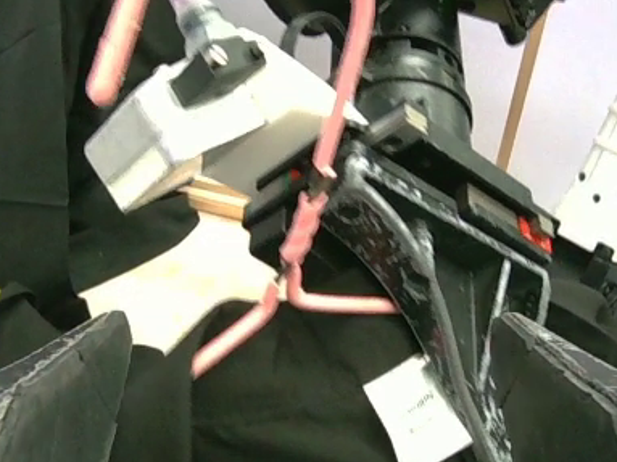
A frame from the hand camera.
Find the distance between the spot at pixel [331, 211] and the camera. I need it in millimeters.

191

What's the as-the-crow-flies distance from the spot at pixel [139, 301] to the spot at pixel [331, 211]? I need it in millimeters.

480

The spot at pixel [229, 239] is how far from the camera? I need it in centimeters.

74.1

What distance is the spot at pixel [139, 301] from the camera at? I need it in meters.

0.630

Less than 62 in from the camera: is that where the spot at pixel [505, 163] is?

Yep

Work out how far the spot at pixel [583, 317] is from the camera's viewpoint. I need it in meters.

0.263

